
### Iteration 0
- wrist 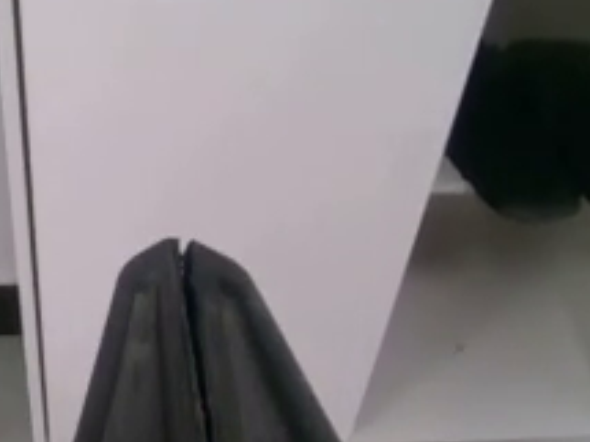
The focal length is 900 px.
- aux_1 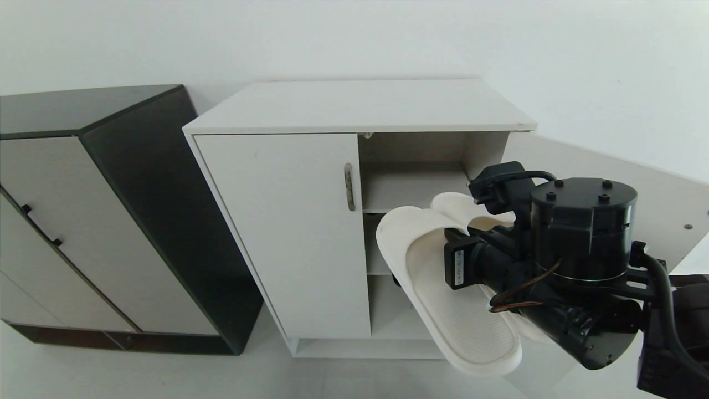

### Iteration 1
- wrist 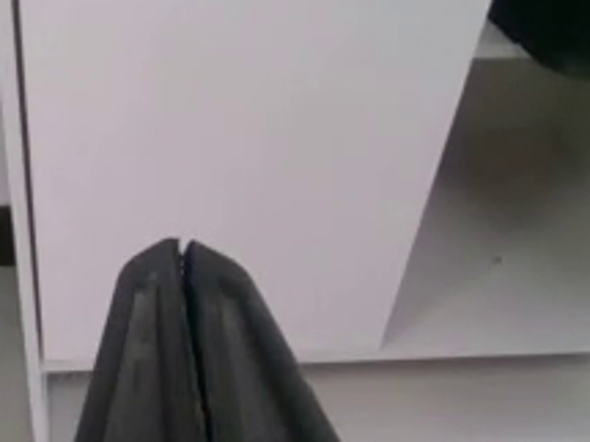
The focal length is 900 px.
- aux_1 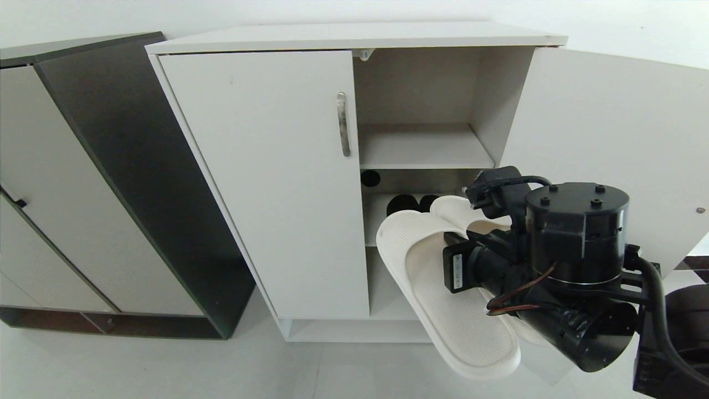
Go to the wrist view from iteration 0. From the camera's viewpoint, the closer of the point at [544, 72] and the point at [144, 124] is the point at [144, 124].
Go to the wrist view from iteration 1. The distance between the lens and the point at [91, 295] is 0.553 m.

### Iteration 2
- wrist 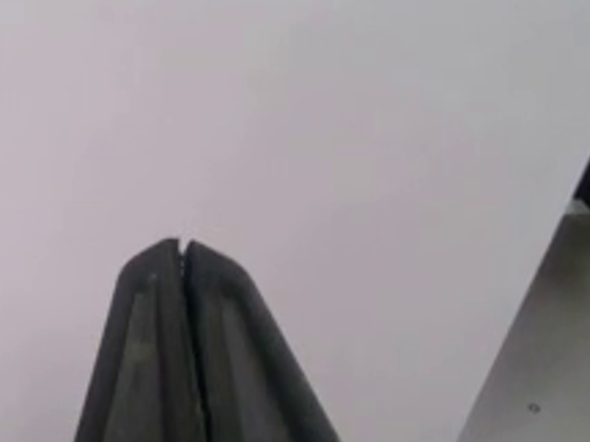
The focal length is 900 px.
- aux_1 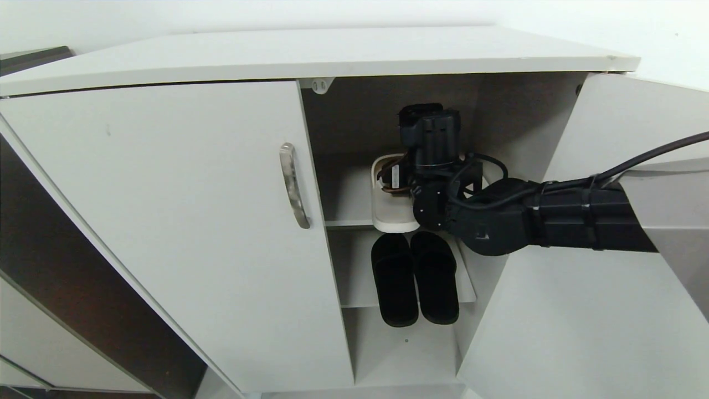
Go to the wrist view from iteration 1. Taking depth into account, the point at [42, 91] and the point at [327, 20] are 0.147 m apart.
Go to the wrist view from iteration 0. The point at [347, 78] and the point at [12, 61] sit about 0.173 m from each other.
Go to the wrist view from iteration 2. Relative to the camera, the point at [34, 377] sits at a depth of 0.351 m.
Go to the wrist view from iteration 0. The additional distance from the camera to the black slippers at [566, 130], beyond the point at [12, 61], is 0.248 m.
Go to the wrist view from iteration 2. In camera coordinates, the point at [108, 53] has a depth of 0.266 m.
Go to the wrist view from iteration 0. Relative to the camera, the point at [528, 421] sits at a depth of 0.762 m.
